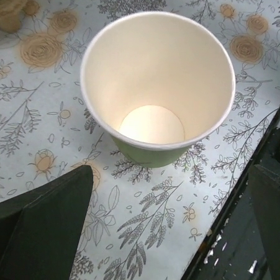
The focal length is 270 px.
The remaining forward travel before the fingers are even with the green cup at (x=157, y=81) is 92 mm.
Relative to the jaws, the side-to-side position of the green cup at (x=157, y=81) is 12 mm to the left.
